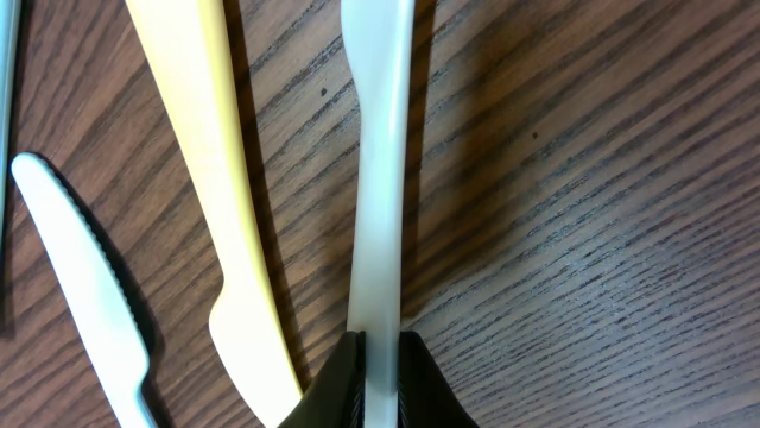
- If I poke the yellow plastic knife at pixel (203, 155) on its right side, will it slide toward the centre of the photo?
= no
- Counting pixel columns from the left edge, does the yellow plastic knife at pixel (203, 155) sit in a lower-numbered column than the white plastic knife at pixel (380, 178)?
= yes
